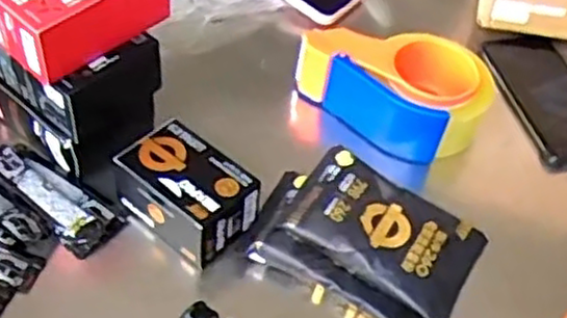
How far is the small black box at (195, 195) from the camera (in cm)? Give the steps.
Edge pixels: (126, 148), (240, 236)
Physical size ≈ 11.3 cm
Apparent size = sqrt((240 - 126)^2 + (236 - 148)^2) = 144 px
Focal length ≈ 770 px
Depth = focal length * physical size / apparent size = 770 * 11.3 / 144 = 60.4 cm
